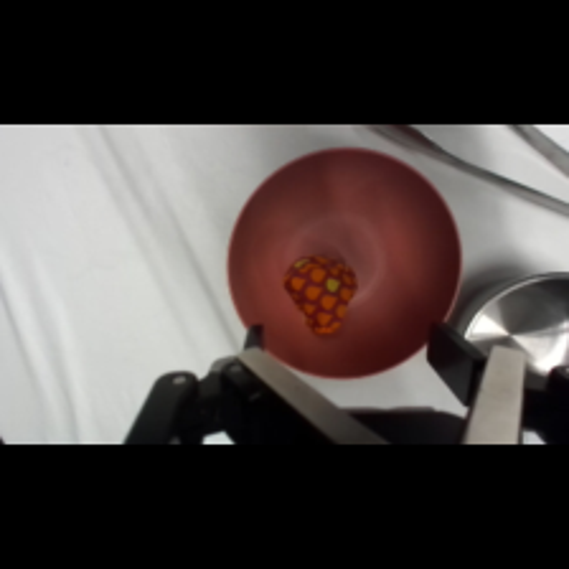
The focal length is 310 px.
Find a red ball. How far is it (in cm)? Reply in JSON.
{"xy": [321, 293], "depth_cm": 27.7}
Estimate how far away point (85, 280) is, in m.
0.316
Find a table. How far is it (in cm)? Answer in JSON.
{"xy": [115, 255], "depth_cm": 30.8}
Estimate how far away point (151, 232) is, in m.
0.300
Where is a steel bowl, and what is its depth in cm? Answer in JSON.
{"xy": [522, 323], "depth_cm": 27.8}
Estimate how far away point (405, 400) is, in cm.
30.3
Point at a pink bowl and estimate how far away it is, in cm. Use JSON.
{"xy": [344, 260], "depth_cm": 28.5}
